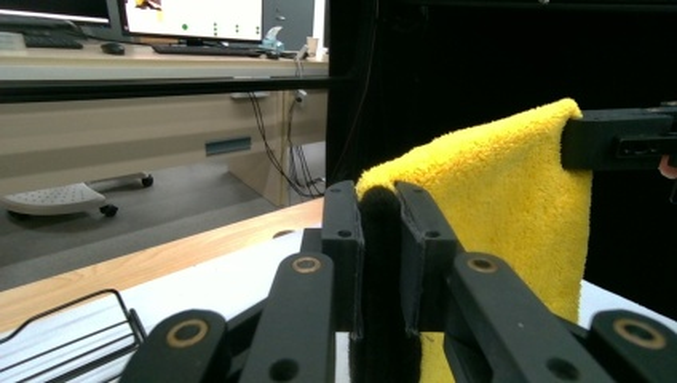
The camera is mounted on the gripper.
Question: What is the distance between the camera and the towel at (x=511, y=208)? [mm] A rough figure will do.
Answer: 157 mm

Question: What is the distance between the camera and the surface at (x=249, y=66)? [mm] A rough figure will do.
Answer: 1454 mm

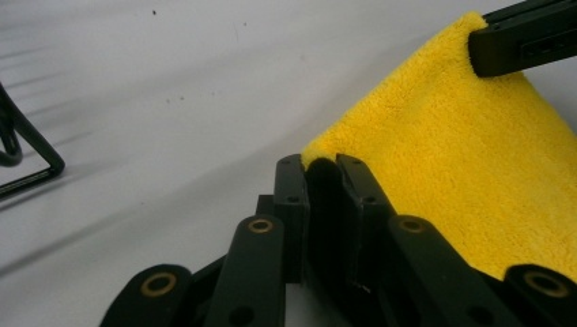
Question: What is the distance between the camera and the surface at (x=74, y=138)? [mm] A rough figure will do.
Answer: 119 mm

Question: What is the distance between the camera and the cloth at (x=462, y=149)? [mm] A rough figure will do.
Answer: 136 mm

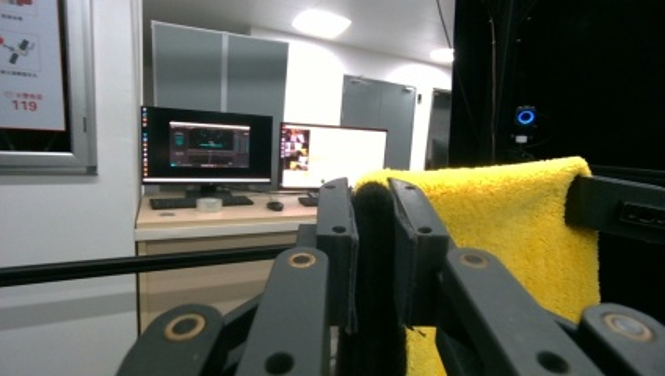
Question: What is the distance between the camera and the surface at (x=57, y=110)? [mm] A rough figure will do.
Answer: 1030 mm

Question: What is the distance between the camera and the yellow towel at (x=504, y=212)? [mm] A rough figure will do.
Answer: 140 mm

